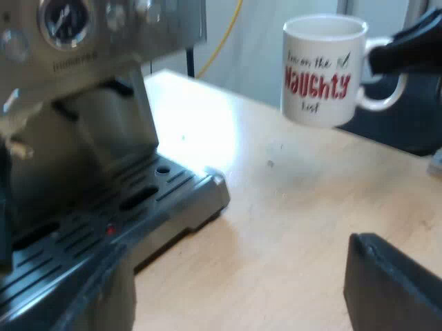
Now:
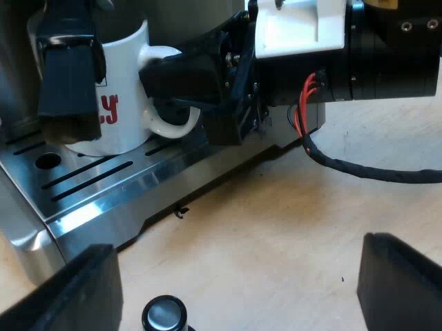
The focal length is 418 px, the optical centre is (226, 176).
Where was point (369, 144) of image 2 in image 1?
[270, 212]
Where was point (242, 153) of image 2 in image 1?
[158, 239]
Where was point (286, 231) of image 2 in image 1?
[200, 300]
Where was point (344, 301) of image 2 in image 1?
out of view
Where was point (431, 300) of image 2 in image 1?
on the gripper
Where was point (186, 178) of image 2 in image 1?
hidden
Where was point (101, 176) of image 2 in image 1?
[35, 280]
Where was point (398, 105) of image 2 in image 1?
[294, 174]
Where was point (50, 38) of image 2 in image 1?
out of view
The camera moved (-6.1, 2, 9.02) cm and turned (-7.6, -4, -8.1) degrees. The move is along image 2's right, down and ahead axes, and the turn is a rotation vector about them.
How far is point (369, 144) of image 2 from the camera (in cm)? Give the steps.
Match in image 1: (270, 212)
Lens distortion: small
Corrected for the turn = (270, 212) rotated by (7.6, 4, 8.1) degrees = (298, 165)
Parallax in x = 298 - 369 = -71 px
Pixels from centre = 298 - 226 = 72 px
Depth = (focal length * move right - pixels from centre * move ahead) / parallax = (418 * (-6.1) - 72 * 9.02) / (-71) = (-2549.8 - 649.44) / (-71) = -3199.24 / (-71) = 45.1 cm
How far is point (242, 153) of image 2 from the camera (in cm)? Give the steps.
Match in image 1: (158, 239)
Lens distortion: small
Corrected for the turn = (158, 239) rotated by (7.6, 4, 8.1) degrees = (184, 175)
Parallax in x = 184 - 242 = -58 px
Pixels from centre = 184 - 226 = -42 px
Depth = (focal length * move right - pixels from centre * move ahead) / parallax = (418 * (-6.1) - (-42) * 9.02) / (-58) = (-2549.8 - (-378.84)) / (-58) = -2170.96 / (-58) = 37.4 cm
